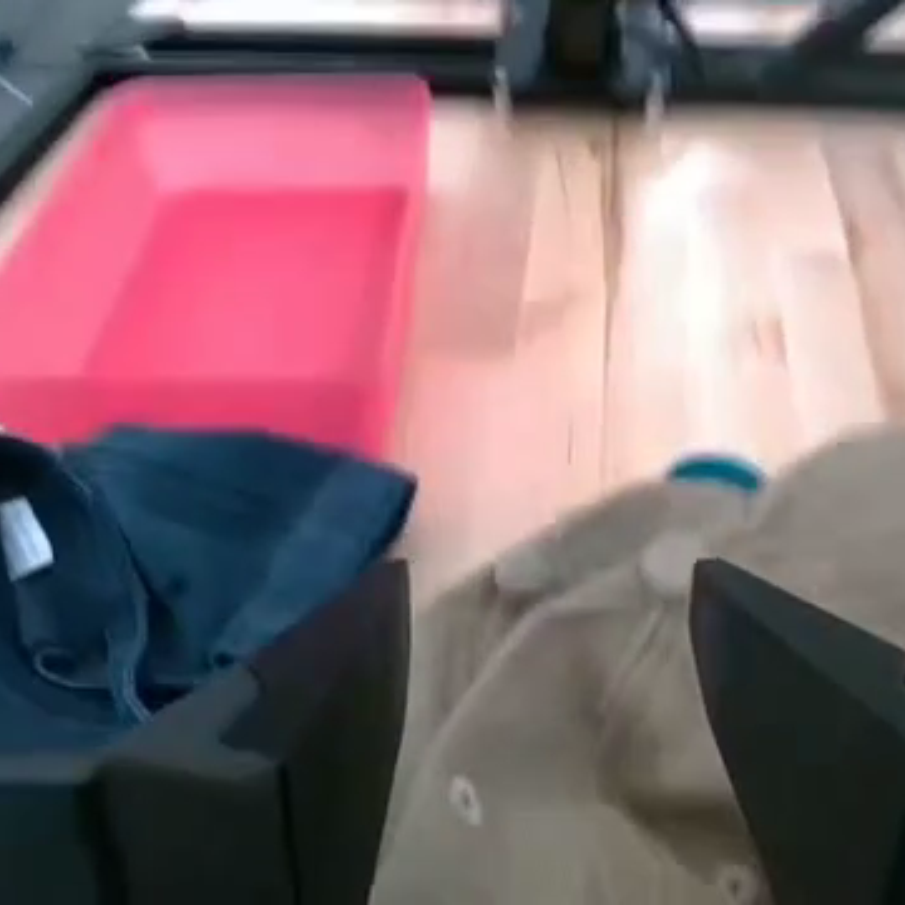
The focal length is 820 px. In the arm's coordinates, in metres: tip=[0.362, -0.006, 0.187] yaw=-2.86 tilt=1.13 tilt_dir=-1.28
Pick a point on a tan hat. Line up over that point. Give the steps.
Tan hat: at (878, 554)
Going straight down, the gripper lands at: (542, 804)
Error right in the picture ≈ 0.075 m
Error up in the picture ≈ 0.048 m
Picture right, in the arm's axes = (cos(yaw), sin(yaw)) = (cos(-2.86), sin(-2.86)) = (-0.961, -0.278)
Picture up, in the arm's axes = (-sin(yaw), cos(yaw)) = (0.278, -0.961)
Move = error right * picture right + error up * picture up = 0.075 * (-0.961, -0.278) + 0.048 * (0.278, -0.961) = (-0.059, -0.067) m
New position = tip + move = (0.362, -0.006) + (-0.059, -0.067) = (0.303, -0.073) m
Distance to move = sqrt((-0.059)^2 + (-0.067)^2) = 0.089 m
Lined up to begin with (within 0.02 m)? 0.089 >= 0.02, so no
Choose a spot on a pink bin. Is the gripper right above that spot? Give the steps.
Pink bin: at (197, 277)
Going straight down, the gripper lands at: (542, 804)
Error right in the picture ≈ -0.180 m
Error up in the picture ≈ 0.340 m
Picture right, in the arm's axes = (cos(yaw), sin(yaw)) = (cos(-2.86), sin(-2.86)) = (-0.961, -0.278)
Picture up, in the arm's axes = (-sin(yaw), cos(yaw)) = (0.278, -0.961)
Move = error right * picture right + error up * picture up = -0.180 * (-0.961, -0.278) + 0.340 * (0.278, -0.961) = (0.268, -0.277) m
New position = tip + move = (0.362, -0.006) + (0.268, -0.277) = (0.630, -0.283) m
Distance to move = sqrt(0.268^2 + (-0.277)^2) = 0.385 m
Lined up (within 0.02 m)? 0.385 >= 0.02, so no
